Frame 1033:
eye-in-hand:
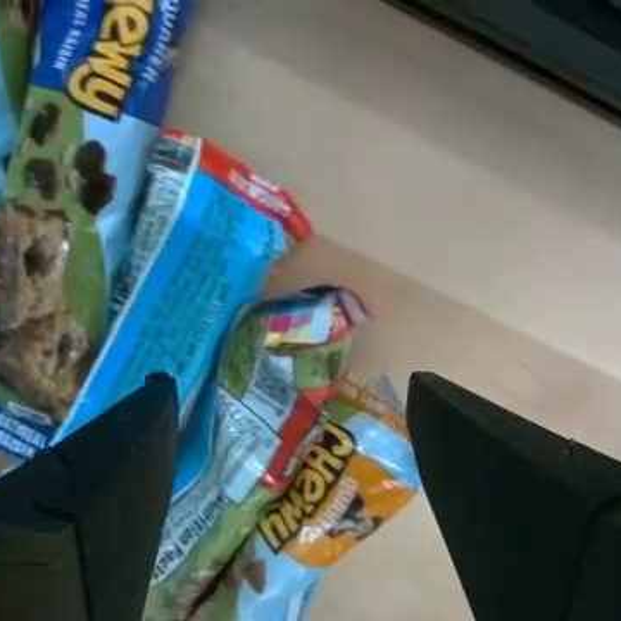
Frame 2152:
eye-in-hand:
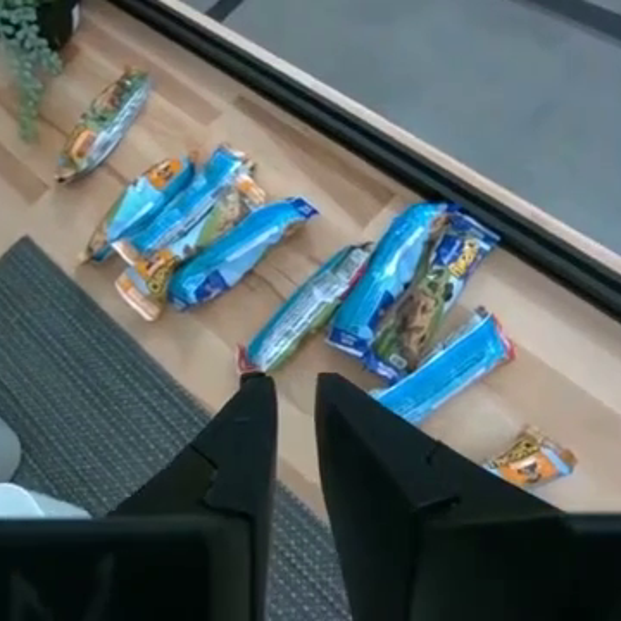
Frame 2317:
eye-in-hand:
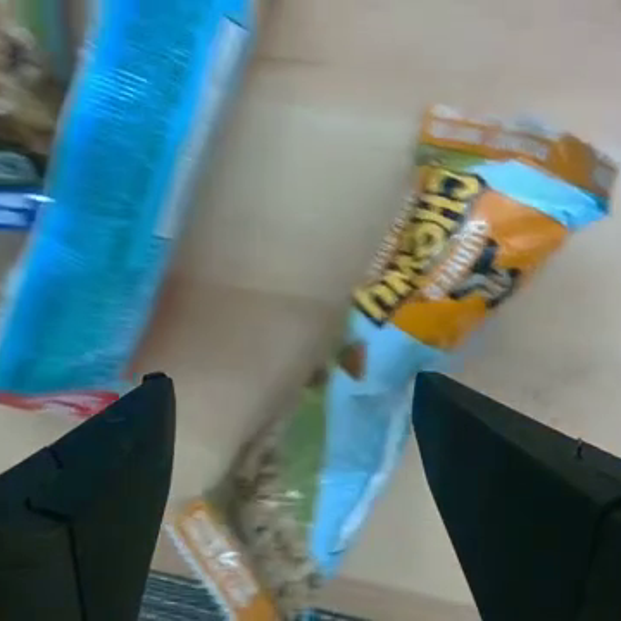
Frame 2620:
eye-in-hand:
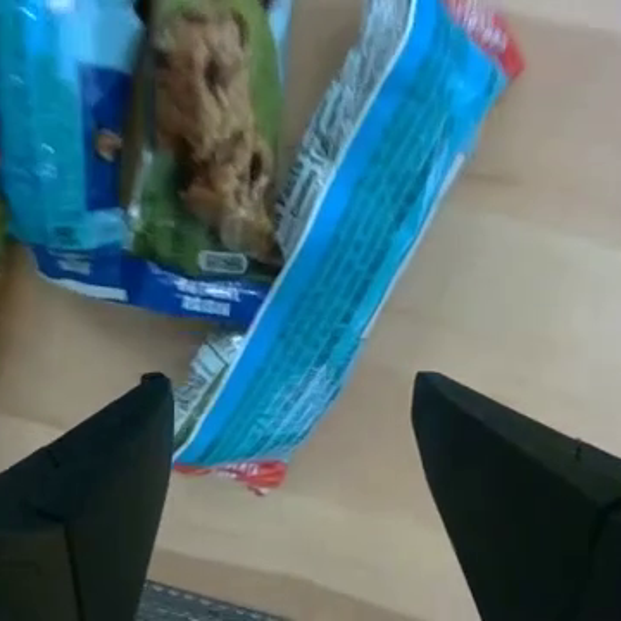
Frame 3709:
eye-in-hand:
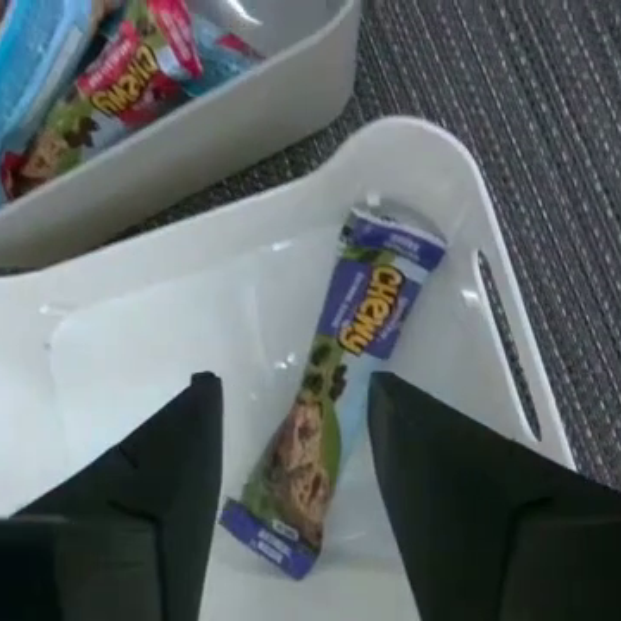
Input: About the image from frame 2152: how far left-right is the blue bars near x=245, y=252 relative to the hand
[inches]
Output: left 0.6
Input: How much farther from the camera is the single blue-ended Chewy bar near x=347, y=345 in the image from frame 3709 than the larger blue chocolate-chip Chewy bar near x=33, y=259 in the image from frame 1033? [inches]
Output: 3.2
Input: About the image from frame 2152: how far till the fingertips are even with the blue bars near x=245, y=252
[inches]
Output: 12.2
